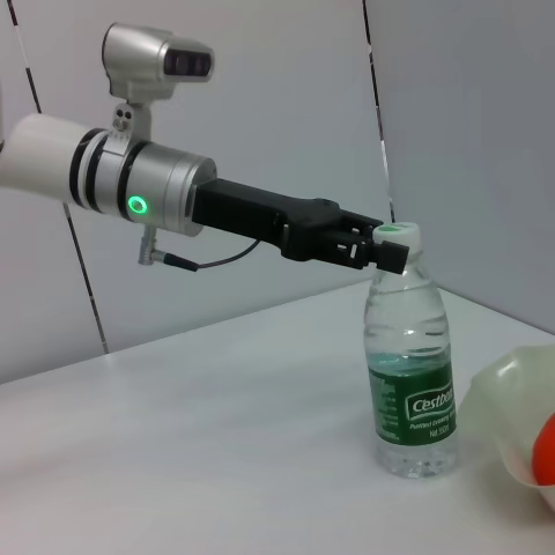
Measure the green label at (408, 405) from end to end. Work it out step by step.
Physical span ≈ 5.6 cm
Endpoints: (374, 408), (454, 403)
Apparent span = √((454 − 374)² + (408 − 403)²) = 80 px
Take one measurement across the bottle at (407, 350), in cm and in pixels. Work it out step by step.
Physical span ≈ 17.6 cm
Endpoints: (397, 223), (418, 477)
Apparent span = √((418 − 397)² + (477 − 223)²) = 255 px
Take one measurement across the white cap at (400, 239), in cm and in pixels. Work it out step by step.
Physical span ≈ 3.0 cm
Endpoints: (374, 239), (420, 239)
Apparent span = 420 − 374 = 46 px
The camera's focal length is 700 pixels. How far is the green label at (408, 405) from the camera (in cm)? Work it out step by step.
Depth = focal length × physical span / apparent span = 700 × 5.6 / 80 = 49.0 cm
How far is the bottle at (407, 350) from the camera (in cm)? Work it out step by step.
Depth = focal length × physical span / apparent span = 700 × 17.6 / 255 = 48.3 cm
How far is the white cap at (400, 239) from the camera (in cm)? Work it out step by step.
Depth = focal length × physical span / apparent span = 700 × 3.0 / 46 = 45.7 cm
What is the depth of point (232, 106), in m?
0.84
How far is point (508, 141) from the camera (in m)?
0.69
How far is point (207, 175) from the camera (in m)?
0.48
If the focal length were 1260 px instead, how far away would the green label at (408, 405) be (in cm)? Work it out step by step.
Depth = focal length × physical span / apparent span = 1260 × 5.6 / 80 = 88.2 cm
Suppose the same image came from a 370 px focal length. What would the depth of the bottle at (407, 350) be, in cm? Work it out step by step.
Depth = focal length × physical span / apparent span = 370 × 17.6 / 255 = 25.5 cm
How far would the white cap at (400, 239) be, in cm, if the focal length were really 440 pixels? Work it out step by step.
Depth = focal length × physical span / apparent span = 440 × 3.0 / 46 = 28.7 cm
